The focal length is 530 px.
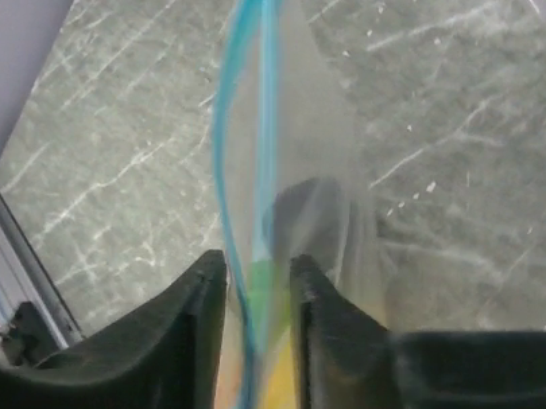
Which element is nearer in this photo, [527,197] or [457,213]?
[527,197]

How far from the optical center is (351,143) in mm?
353

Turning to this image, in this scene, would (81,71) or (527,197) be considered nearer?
(527,197)

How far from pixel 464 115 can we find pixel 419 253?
8.8 centimetres

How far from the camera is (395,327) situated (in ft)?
1.096

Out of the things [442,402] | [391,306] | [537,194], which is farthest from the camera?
[391,306]

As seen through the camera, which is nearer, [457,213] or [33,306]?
[457,213]

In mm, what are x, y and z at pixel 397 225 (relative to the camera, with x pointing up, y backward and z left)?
(-13, -335, -78)

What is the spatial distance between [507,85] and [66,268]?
16.99 inches

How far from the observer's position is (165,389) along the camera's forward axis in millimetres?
76

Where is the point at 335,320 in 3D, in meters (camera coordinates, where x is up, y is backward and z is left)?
(-0.020, -0.093, -0.011)

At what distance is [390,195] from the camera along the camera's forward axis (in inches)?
13.28

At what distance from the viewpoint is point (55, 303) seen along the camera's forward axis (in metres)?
0.539

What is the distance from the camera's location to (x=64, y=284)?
20.98 inches

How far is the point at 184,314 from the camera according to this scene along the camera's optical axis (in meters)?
0.098

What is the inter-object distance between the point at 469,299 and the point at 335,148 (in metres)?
0.127

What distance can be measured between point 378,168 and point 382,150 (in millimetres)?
12

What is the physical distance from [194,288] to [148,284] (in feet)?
1.196

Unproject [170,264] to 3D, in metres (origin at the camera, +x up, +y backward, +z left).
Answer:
(-0.050, -0.447, 0.086)

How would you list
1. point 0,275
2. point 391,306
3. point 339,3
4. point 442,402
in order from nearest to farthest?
point 442,402 → point 391,306 → point 339,3 → point 0,275

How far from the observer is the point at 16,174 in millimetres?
584

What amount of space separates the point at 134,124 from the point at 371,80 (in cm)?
22.9

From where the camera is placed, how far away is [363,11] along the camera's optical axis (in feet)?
1.149
